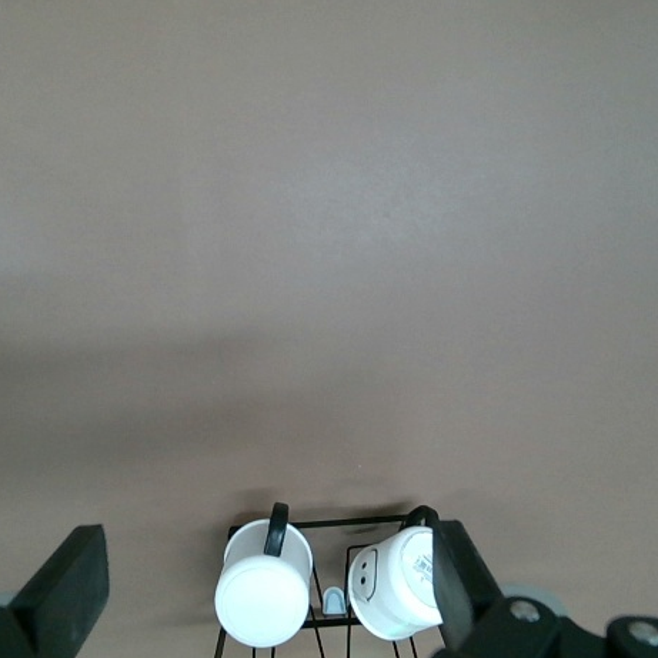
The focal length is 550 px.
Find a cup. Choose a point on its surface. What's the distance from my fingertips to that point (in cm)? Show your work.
Where the fingertips would meet: at (271, 531), depth ≈ 16.4 cm
Cup: at (264, 581), depth ≈ 50.1 cm
Ahead = object depth − fingertip depth = 50.1 − 16.4 = 33.7 cm
Right of the fingertips ≈ -2.8 cm
Down from the fingertips ≈ 16.9 cm
Straight-line distance = √(ahead² + right² + down²) = √(33.7² + (-2.8)² + 16.9²) = 37.8 cm
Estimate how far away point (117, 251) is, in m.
0.603
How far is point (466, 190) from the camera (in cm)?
59.7
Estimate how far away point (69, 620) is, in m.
0.125
